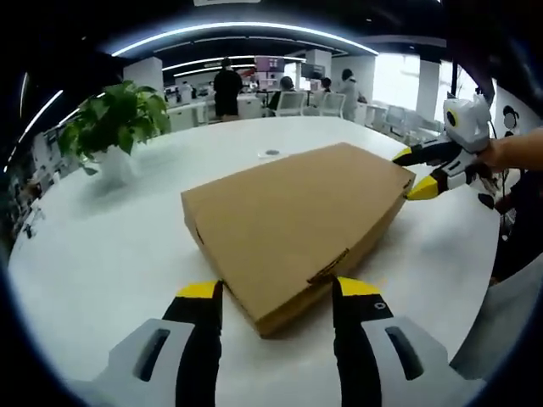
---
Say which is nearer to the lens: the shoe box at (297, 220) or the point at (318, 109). shoe box at (297, 220)
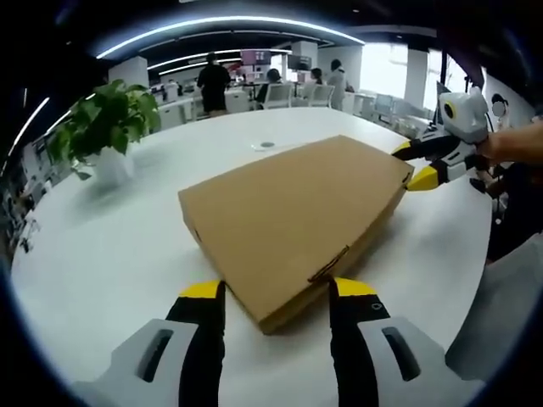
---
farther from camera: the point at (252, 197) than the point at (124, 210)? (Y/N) N
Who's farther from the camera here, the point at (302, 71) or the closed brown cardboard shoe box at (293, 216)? point at (302, 71)
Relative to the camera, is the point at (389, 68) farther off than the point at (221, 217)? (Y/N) Y
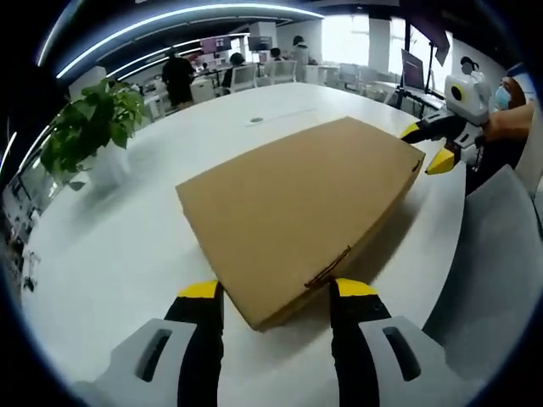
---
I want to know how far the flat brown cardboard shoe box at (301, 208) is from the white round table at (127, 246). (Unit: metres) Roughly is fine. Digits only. 0.3
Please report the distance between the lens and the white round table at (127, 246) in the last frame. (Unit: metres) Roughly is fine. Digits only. 0.2
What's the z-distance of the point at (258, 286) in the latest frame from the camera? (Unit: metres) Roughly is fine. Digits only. 0.1
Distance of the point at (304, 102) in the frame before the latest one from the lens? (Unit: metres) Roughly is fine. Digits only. 2.7
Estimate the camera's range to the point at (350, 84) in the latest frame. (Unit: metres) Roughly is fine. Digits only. 3.7
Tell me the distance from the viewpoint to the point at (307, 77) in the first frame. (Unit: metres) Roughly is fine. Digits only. 3.0
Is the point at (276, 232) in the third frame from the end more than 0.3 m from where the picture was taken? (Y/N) N
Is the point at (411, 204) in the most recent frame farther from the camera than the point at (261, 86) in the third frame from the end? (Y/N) N
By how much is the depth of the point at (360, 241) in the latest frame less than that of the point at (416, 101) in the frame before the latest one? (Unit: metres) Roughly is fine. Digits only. 2.9
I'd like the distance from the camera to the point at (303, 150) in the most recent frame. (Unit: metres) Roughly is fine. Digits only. 0.2
